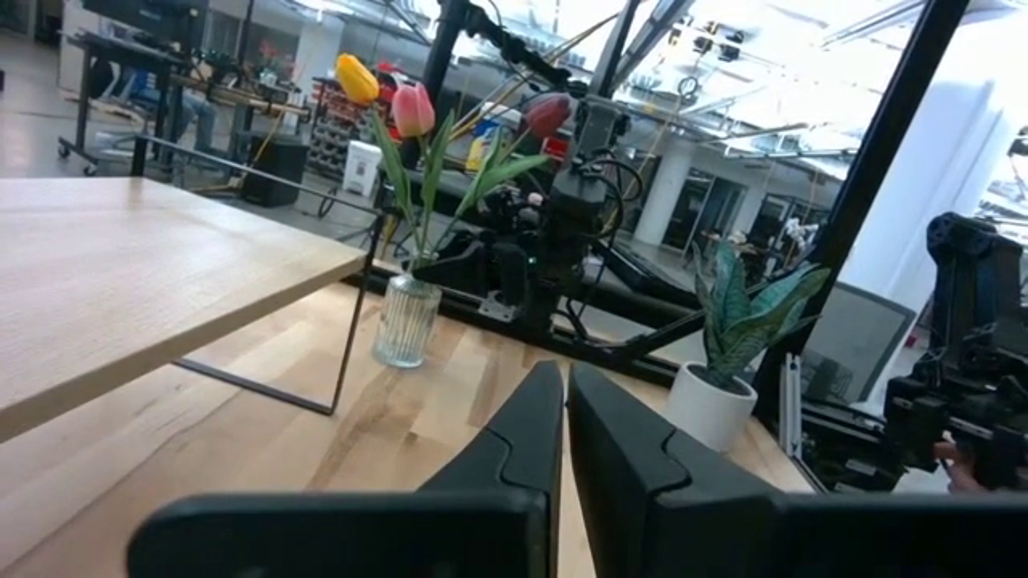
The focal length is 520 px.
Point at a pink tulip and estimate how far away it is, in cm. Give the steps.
Location: (412, 105)
Edge pixels: (405, 86), (419, 135)
Size in the image = sqrt((419 - 405)^2 + (135 - 86)^2) = 51 px
Real size: about 5.4 cm
Depth = focal length * real size / size in the image = 520 * 5.4 / 51 = 55.1 cm
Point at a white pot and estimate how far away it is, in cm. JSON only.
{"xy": [709, 411], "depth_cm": 62.0}
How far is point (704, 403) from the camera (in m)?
0.623
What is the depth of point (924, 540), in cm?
3.5
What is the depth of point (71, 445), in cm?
32.0
